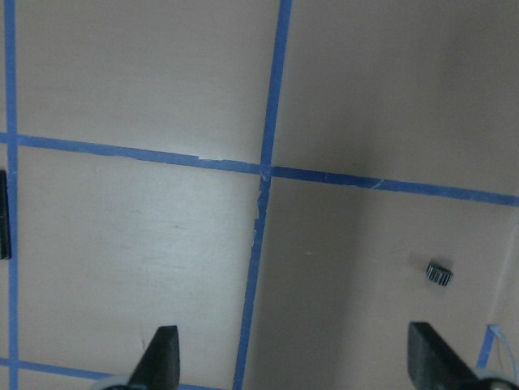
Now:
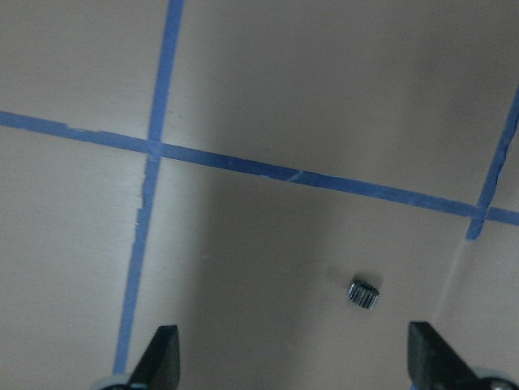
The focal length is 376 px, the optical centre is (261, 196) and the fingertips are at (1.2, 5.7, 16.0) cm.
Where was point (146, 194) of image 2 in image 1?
[261, 206]
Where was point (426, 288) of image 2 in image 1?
[489, 266]
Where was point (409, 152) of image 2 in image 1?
[468, 158]
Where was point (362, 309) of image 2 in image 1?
[439, 287]
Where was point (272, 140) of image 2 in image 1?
[359, 158]
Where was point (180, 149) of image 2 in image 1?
[286, 169]
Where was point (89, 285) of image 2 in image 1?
[217, 282]
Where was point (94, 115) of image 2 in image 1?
[218, 148]
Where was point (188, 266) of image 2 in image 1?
[296, 262]
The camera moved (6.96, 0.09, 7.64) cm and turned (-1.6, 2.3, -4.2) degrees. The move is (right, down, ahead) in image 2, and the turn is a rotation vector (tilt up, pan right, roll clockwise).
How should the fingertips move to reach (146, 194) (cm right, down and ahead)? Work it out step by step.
Same point in image 1: (261, 206)
Lens distortion: small
Without the rotation = (261, 206) rotated by (1.6, -2.3, 4.2) degrees = (246, 195)
Shift in x = 246 - 146 = 100 px
Pixels from centre = 246 - 261 = -15 px
Depth = (focal length * move right - pixels from centre * move ahead) / shift = (376 * 6.96 - (-15) * 7.64) / 100 = (2616.96 - (-114.6)) / 100 = 2731.56 / 100 = 27.3 cm
Right of the camera = (x - centre x) * depth / focal length = (146 - 261) * 27.3 / 376 = -8.3 cm
Down from the camera = (y - centre y) * depth / focal length = (194 - 196) * 27.3 / 376 = -0.1 cm
Offset = (right, down, depth) - fingertips = (-8.3, -0.1, 27.3) - (1.2, 5.7, 16.0) = (-9.5, -5.8, 11.3) cm
Between the fingers? no
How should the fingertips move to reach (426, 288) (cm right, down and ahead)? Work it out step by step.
Same point in image 1: (489, 266)
Lens distortion: small
Without the rotation = (489, 266) rotated by (1.6, -2.3, 4.2) degrees = (463, 269)
Shift in x = 463 - 426 = 37 px
Pixels from centre = 463 - 261 = 202 px
Depth = (focal length * move right - pixels from centre * move ahead) / shift = (376 * 6.96 - 202 * 7.64) / 37 = (2616.96 - 1543.28) / 37 = 1073.68 / 37 = 29.0 cm
Right of the camera = (x - centre x) * depth / focal length = (426 - 261) * 29.0 / 376 = 12.7 cm
Down from the camera = (y - centre y) * depth / focal length = (288 - 196) * 29.0 / 376 = 7.1 cm
Offset = (right, down, depth) - fingertips = (12.7, 7.1, 29.0) - (1.2, 5.7, 16.0) = (11.5, 1.4, 13.0) cm
Between the fingers? no
